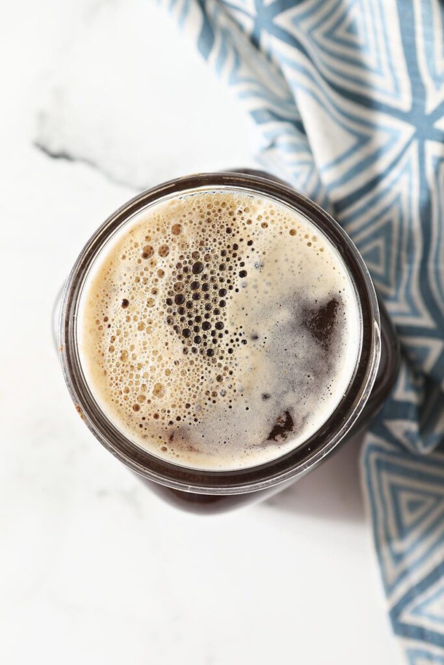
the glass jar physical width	84 mm
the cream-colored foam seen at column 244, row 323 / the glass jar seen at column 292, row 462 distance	38 mm
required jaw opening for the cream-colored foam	71 mm
